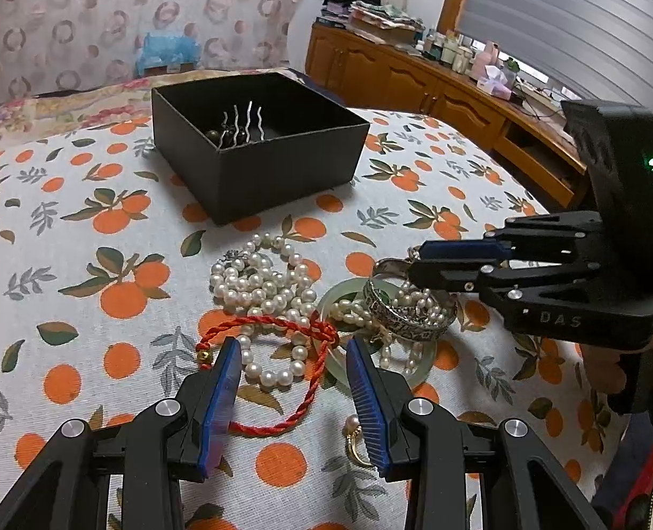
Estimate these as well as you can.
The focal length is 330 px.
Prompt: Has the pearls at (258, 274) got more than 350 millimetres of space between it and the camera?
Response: no

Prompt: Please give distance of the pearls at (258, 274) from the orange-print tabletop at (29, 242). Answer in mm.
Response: 162 millimetres

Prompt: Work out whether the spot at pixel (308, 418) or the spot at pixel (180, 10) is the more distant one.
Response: the spot at pixel (180, 10)

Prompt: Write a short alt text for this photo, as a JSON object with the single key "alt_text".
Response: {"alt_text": "Black robot grippers near a pile of pearl jewellery, a red braided cord and an open black box on a fruit-patterned tablecloth."}

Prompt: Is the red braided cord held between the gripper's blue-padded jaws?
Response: No, the red cord is lying on the table.

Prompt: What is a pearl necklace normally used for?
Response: It is worn around the neck as jewellery.

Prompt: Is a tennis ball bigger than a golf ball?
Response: Yes, a tennis ball is bigger than a golf ball.

